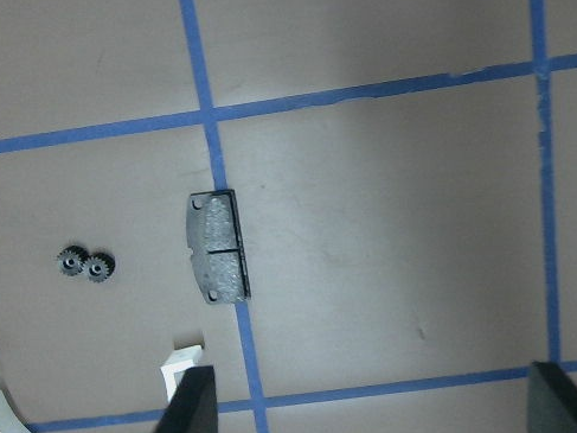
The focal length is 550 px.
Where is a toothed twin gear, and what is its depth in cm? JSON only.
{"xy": [71, 259], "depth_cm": 43.9}
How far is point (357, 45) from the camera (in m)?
0.41
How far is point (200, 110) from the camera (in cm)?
41.8
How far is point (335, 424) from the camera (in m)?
0.48
